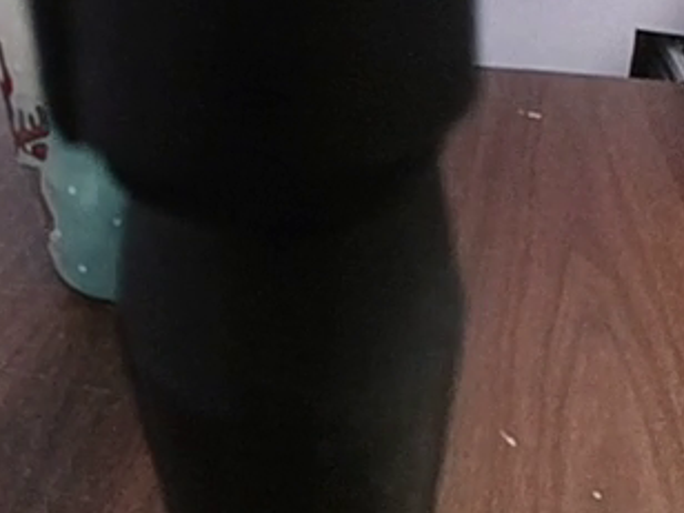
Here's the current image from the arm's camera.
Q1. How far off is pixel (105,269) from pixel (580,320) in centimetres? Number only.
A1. 17.4

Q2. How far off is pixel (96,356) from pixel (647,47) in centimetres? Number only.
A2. 43.1

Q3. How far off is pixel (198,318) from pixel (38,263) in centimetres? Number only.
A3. 27.3

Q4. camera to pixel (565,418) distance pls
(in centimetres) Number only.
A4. 22.6

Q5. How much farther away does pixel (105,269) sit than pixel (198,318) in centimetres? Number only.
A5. 21.8

